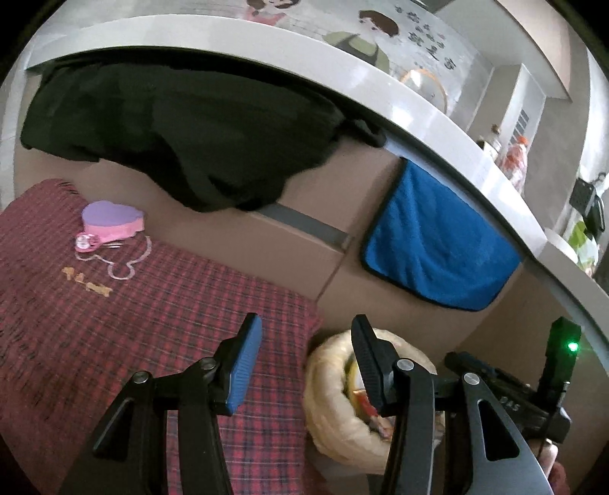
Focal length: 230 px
[request] Range to point (458, 364) (millimeters)? A rough figure will do. Reply in plain English.
[reply] Its depth is about 180 mm.
[request] Identify the one closer to the camera: point (241, 157) or point (451, 308). Reply in plain English.
[reply] Should be point (241, 157).
[request] Point (175, 94) is how far from the camera (millimeters)? A rough figure will do. Reply in plain English.
[reply] It's about 193 mm away.
[request] In this picture, how far from the camera is point (290, 67) (millimeters)? A rough figure will do. Reply in plain English.
[reply] That's 194 mm.
[request] Seen from the camera, which is farther off, point (339, 315) or point (266, 231)? Reply in plain English.
[reply] Point (339, 315) is the more distant one.
[request] Roughly how far is point (290, 67) from point (241, 157) in the actual scene (millimeters)? A rough figure will do. Reply in plain English.
[reply] About 119 mm, straight-line.
